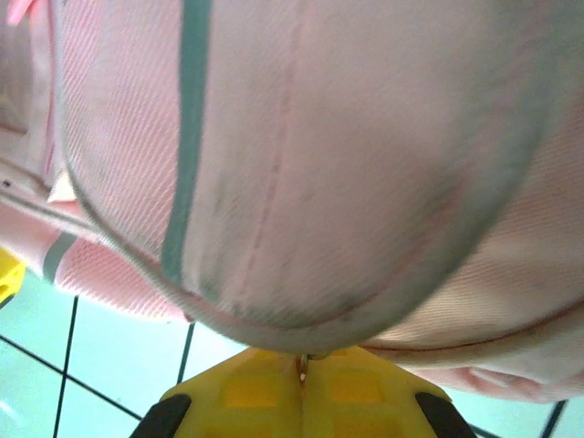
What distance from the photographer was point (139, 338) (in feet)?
0.822

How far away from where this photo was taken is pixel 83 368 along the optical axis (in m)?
0.272

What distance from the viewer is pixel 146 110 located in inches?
4.59

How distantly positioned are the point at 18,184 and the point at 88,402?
18.1cm

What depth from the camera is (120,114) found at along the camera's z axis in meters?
0.119

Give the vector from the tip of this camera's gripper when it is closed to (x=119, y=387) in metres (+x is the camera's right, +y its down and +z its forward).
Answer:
(-0.128, 0.086, 0.169)

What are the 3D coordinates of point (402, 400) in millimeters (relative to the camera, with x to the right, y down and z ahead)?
(19, 30, 61)

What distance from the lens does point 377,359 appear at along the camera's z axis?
7.4cm

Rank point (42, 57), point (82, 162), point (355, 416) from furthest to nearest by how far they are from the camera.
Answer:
point (42, 57), point (82, 162), point (355, 416)

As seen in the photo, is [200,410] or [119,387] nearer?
[200,410]

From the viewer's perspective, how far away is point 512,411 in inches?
6.92

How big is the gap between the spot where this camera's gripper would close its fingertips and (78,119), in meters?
0.111

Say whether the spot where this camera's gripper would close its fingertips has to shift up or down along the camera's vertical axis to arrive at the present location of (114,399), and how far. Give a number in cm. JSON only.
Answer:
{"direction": "down", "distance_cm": 9.6}

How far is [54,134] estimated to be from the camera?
0.173m

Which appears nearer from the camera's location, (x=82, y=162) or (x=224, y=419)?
(x=224, y=419)

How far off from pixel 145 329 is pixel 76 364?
3.07 inches

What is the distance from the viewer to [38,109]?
17.8 centimetres

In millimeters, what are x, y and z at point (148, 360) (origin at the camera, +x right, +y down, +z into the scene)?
(-100, 96, 250)

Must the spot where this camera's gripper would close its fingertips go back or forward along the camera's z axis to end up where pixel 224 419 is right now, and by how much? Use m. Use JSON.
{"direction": "back", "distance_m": 0.035}

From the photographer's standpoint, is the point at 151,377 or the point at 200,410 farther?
the point at 151,377

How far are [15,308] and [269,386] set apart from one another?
0.318m

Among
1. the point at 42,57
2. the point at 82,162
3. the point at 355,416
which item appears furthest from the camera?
the point at 42,57

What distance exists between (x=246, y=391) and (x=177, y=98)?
0.296 ft

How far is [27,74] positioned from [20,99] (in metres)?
0.013

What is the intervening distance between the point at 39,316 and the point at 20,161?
0.510ft

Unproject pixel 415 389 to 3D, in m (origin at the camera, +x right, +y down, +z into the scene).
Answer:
(0.022, 0.030, 0.064)

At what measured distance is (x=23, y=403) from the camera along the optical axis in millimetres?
301
